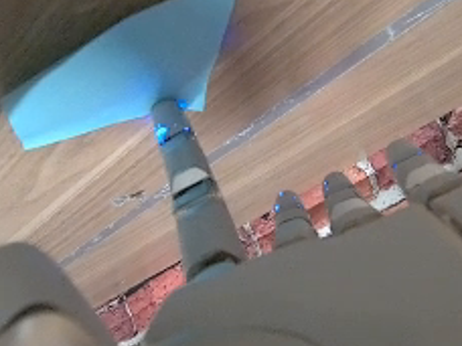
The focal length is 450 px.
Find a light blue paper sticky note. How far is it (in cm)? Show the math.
Location: (146, 63)
Opposite edges: (12, 128), (221, 39)
Size in pixels = sqrt((221 - 12)^2 + (128 - 39)^2) = 227 px
Actual size ≈ 7.9 cm
Depth = focal length * actual size / size in pixels = 450 * 7.9 / 227 = 15.7 cm
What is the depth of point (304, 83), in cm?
24.0
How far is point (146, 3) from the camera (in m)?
0.134
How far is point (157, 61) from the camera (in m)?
0.157
